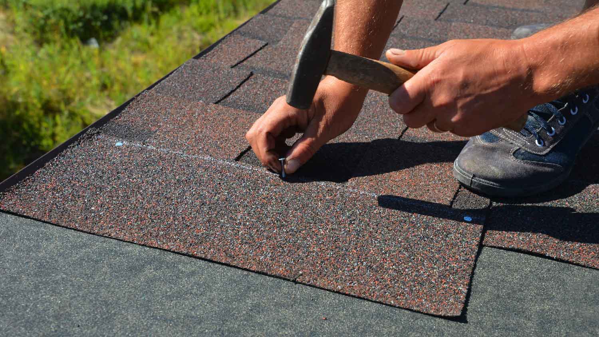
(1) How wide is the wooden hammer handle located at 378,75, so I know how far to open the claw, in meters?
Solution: 0.031 meters
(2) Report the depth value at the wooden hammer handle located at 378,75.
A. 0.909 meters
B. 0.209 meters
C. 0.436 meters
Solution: A
